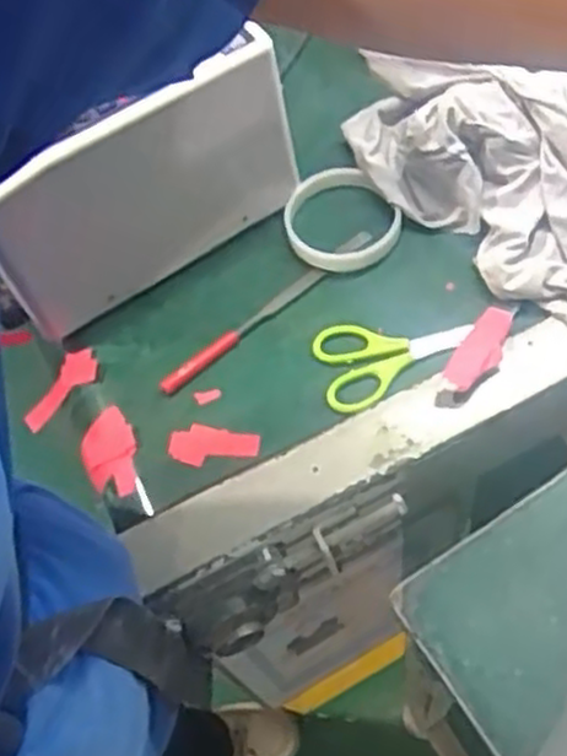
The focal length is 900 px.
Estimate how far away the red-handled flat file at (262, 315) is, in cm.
62.1
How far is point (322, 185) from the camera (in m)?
0.64
